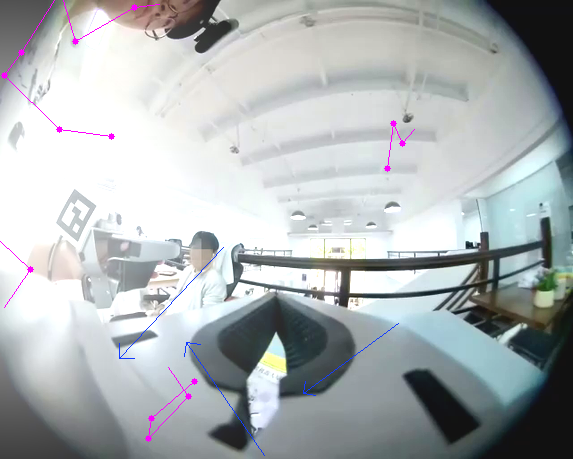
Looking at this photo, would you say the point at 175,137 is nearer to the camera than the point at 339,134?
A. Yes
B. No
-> A
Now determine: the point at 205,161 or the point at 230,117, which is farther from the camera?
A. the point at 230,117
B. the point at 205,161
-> B
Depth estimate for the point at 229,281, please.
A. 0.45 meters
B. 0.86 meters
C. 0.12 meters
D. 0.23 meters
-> B
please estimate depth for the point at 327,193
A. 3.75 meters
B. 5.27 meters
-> B
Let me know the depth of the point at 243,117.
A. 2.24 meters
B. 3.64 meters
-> A
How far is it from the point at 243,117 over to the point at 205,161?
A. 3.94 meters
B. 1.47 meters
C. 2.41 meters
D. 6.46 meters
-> B
